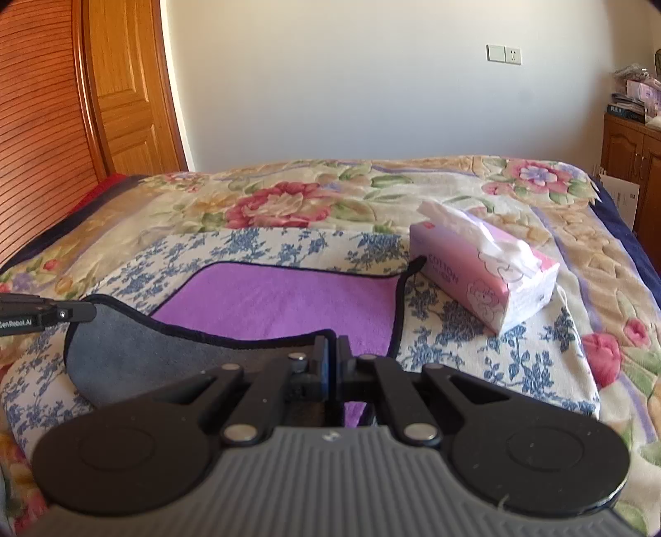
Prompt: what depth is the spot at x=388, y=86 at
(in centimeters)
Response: 126.6 cm.

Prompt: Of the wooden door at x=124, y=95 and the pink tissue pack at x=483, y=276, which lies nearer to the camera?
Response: The pink tissue pack.

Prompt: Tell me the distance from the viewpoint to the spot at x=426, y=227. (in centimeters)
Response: 32.2 cm.

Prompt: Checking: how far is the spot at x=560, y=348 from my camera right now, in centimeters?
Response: 21.8 cm.

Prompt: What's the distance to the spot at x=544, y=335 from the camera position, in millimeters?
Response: 236 mm.

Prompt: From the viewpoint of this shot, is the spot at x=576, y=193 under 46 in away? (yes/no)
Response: Yes.

